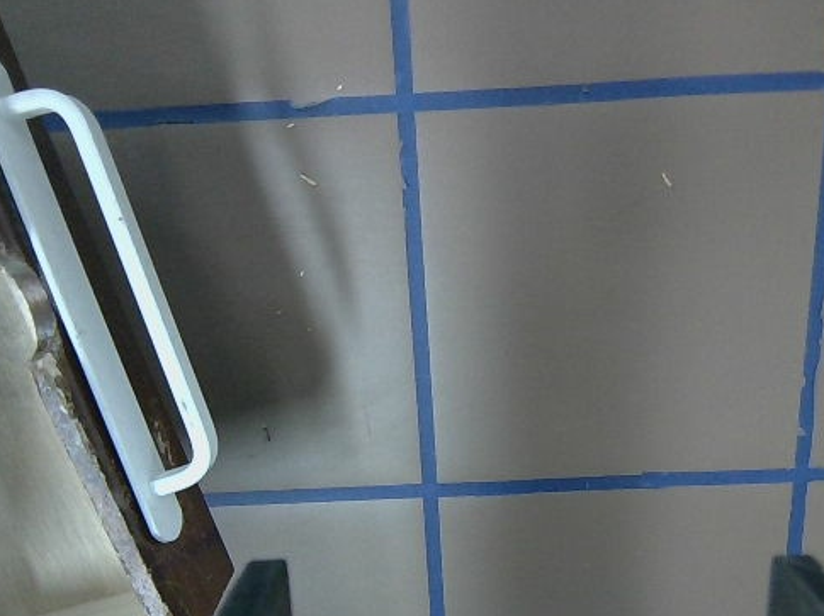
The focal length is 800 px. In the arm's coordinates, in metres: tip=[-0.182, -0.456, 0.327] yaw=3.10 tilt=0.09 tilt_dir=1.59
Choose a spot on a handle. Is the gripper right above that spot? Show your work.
Handle: at (101, 302)
Where the gripper would land: (499, 291)
Error right in the picture: about -0.162 m
Error up in the picture: about 0.024 m
Picture right, in the arm's axes = (cos(yaw), sin(yaw)) = (cos(3.10), sin(3.10)) = (-0.999, 0.042)
Picture up, in the arm's axes = (-sin(yaw), cos(yaw)) = (-0.042, -0.999)
Move = error right * picture right + error up * picture up = -0.162 * (-0.999, 0.042) + 0.024 * (-0.042, -0.999) = (0.161, -0.031) m
Goal = tip + move = (-0.182, -0.456) + (0.161, -0.031) = (-0.021, -0.487) m
Distance to move = sqrt(0.161^2 + (-0.031)^2) = 0.164 m
Lined up (within 0.02 m)? 0.164 >= 0.02, so no
